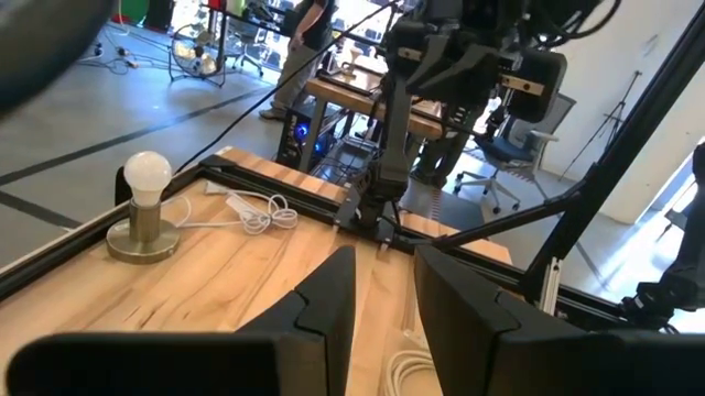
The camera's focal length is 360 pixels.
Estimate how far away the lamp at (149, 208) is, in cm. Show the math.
True size ≈ 15.7 cm
Endpoints: (136, 263), (163, 158)
Size in pixels = √((163 - 136)² + (263 - 158)²) = 108 px
Distance = focal length × true size / size in pixels = 360 × 15.7 / 108 = 52.3 cm
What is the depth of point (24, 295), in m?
0.420
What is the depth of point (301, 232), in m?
0.696
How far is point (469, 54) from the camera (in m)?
0.339
